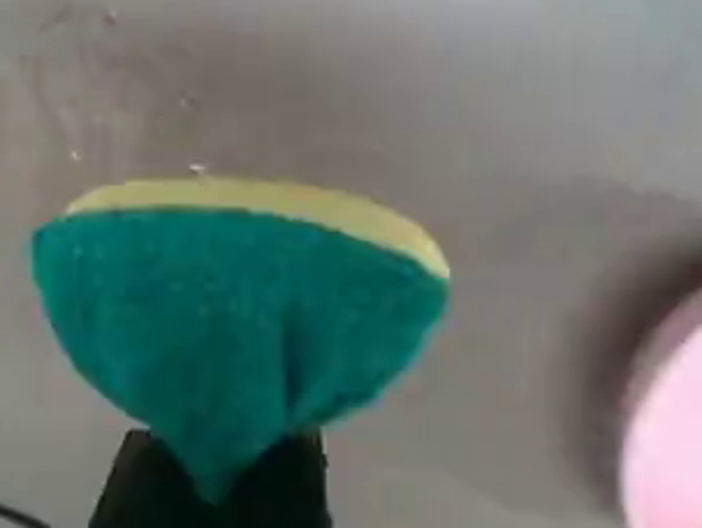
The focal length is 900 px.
Point (x=161, y=126) is more remote from the camera than the sponge at (x=239, y=327) by 172 mm.
The sponge at (x=239, y=327) and point (x=351, y=265) sit about 20 mm from each other.
Measured from the camera, the farther of point (x=167, y=452) and point (x=272, y=70) is point (x=272, y=70).
